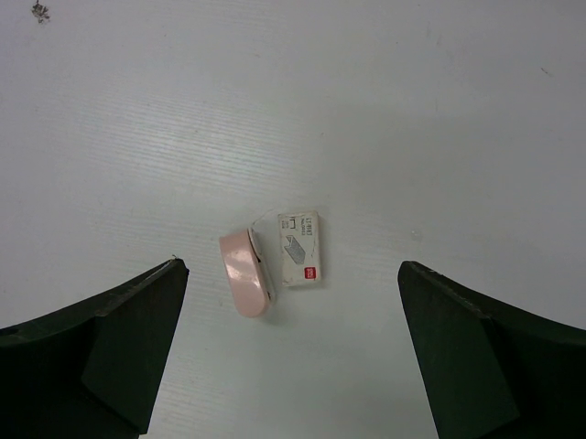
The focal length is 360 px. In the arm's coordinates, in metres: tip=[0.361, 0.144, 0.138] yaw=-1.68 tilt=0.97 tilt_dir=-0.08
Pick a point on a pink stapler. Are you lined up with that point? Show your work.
Pink stapler: pixel (245, 273)
Going straight down, the gripper lands at: (299, 263)
Error right in the picture ≈ -0.037 m
Error up in the picture ≈ -0.006 m
Picture right, in the arm's axes = (cos(yaw), sin(yaw)) = (cos(-1.68), sin(-1.68)) = (-0.109, -0.994)
Picture up, in the arm's axes = (-sin(yaw), cos(yaw)) = (0.994, -0.109)
Move = error right × picture right + error up × picture up = -0.037 × (-0.109, -0.994) + (-0.006) × (0.994, -0.109) = (-0.002, 0.037) m
Target = tip + move = (0.361, 0.144) + (-0.002, 0.037) = (0.359, 0.181) m
Length of the move = √((-0.002)² + 0.037²) = 0.037 m
Lined up (within 0.02 m)? 0.037 ≥ 0.02, so no
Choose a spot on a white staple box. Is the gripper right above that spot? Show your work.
White staple box: pixel (300, 249)
Going straight down, the gripper lands at: (299, 263)
Error right in the picture ≈ 0.001 m
Error up in the picture ≈ 0.011 m
Picture right, in the arm's axes = (cos(yaw), sin(yaw)) = (cos(-1.68), sin(-1.68)) = (-0.109, -0.994)
Picture up, in the arm's axes = (-sin(yaw), cos(yaw)) = (0.994, -0.109)
Move = error right × picture right + error up × picture up = 0.001 × (-0.109, -0.994) + 0.011 × (0.994, -0.109) = (0.011, -0.002) m
Target = tip + move = (0.361, 0.144) + (0.011, -0.002) = (0.372, 0.142) m
Length of the move = √(0.011² + (-0.002)²) = 0.011 m
Lined up (within 0.02 m)? 0.011 < 0.02, so yes
